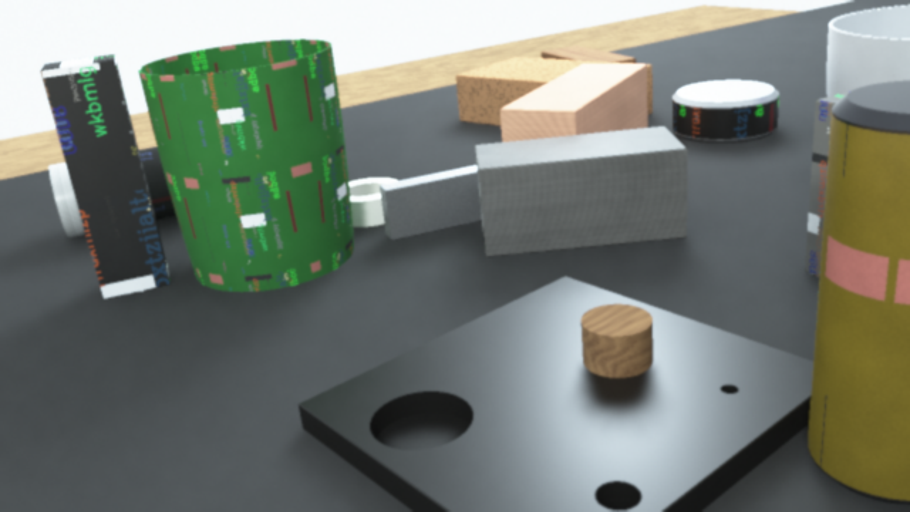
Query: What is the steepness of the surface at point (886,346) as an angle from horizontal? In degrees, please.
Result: 90
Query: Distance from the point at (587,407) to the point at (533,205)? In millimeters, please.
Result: 194
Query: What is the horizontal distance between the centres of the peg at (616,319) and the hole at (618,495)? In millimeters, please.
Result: 91
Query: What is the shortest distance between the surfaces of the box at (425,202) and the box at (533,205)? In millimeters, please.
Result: 10
